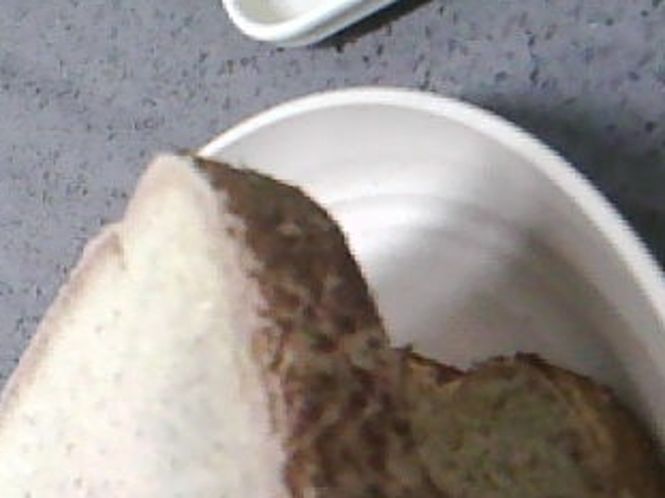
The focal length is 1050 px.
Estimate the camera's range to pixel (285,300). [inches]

about 4.1 inches

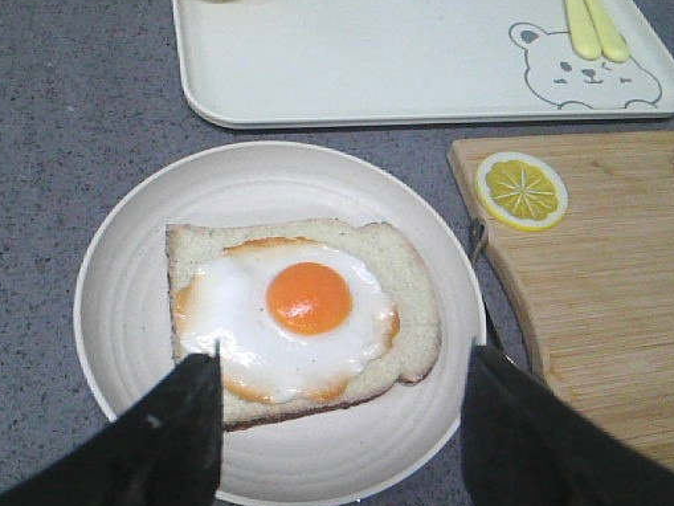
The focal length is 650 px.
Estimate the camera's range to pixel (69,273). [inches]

about 13.1 inches

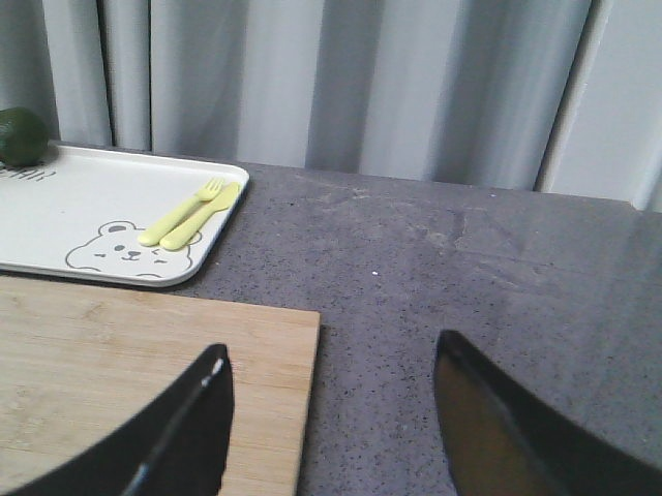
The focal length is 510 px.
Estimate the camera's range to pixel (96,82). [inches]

about 27.2 inches

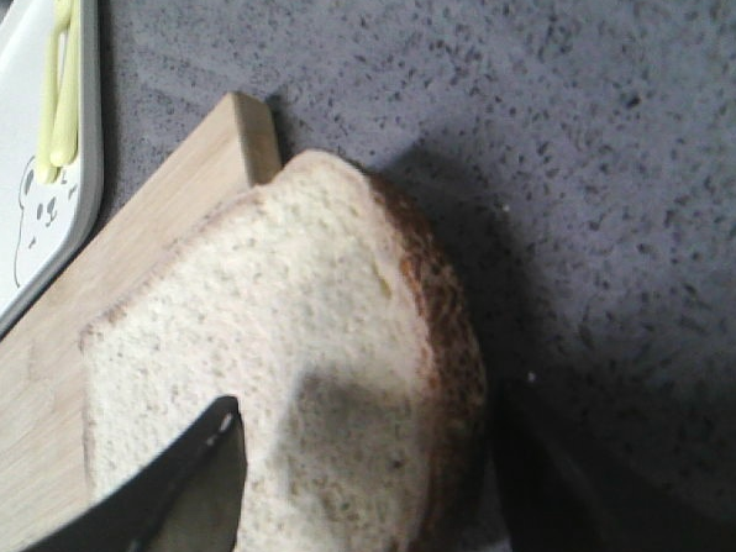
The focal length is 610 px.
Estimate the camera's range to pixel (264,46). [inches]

about 9.1 inches

